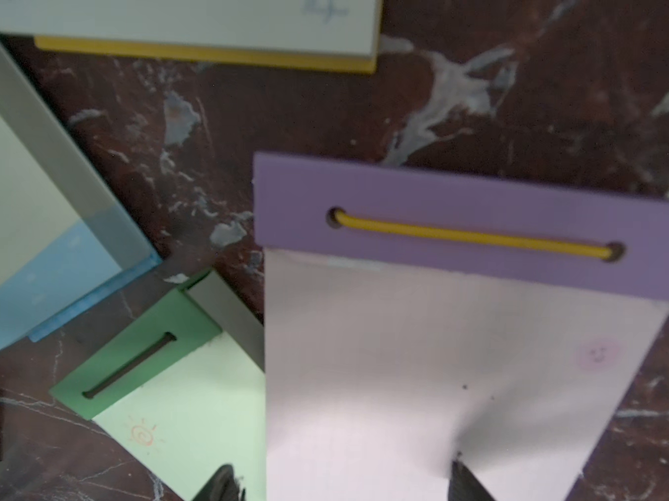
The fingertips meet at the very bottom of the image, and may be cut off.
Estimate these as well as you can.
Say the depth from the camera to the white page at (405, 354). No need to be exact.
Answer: 9 cm.
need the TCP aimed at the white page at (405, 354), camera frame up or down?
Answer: Up.
